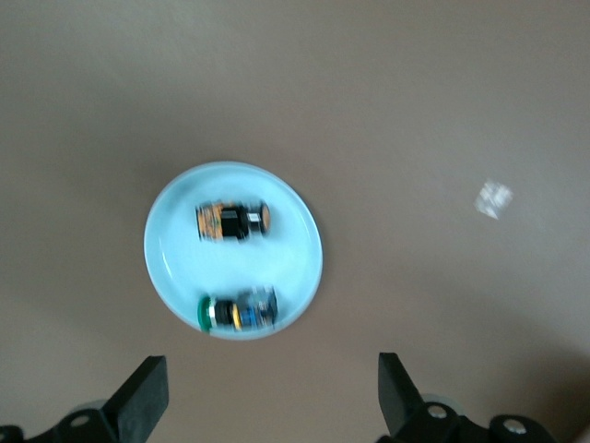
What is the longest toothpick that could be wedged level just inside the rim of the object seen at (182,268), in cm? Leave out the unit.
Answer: 17.9
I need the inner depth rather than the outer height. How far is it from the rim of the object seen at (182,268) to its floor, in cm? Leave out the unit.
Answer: 1.7
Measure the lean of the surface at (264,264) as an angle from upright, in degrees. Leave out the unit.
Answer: 89
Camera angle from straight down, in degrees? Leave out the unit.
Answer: 13
